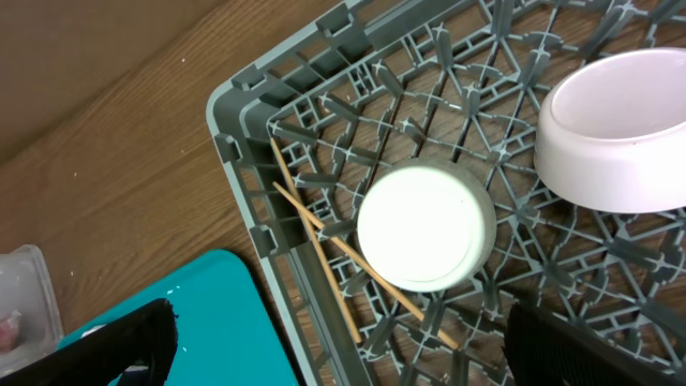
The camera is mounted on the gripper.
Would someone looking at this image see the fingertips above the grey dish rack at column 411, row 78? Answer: No.
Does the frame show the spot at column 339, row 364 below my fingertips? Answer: Yes.
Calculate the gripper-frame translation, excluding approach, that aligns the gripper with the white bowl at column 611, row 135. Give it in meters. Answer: Approximately 0.162 meters to the right and 0.016 meters up.
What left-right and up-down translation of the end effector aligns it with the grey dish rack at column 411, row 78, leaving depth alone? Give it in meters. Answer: Jog 0.071 meters to the right and 0.028 meters up.
